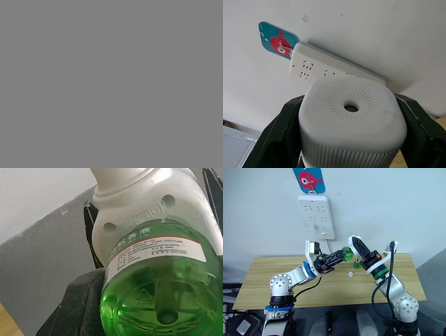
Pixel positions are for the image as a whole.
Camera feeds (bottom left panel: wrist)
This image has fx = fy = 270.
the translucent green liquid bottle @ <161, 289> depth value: 8.0 cm
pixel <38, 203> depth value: 58.9 cm
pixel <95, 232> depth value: 11.2 cm
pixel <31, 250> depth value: 71.4 cm
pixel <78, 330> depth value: 6.7 cm
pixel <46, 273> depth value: 73.4 cm
